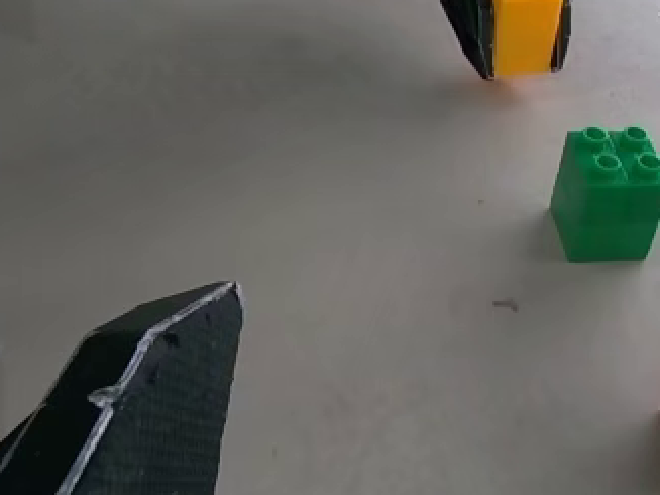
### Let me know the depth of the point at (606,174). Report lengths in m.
0.259 meters

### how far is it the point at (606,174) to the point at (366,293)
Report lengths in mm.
91 millimeters

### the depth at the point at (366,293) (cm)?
27.3 centimeters

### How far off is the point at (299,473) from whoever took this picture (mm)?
226 millimeters

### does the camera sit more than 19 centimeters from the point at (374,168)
yep

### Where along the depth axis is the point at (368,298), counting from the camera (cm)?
27.1 centimeters

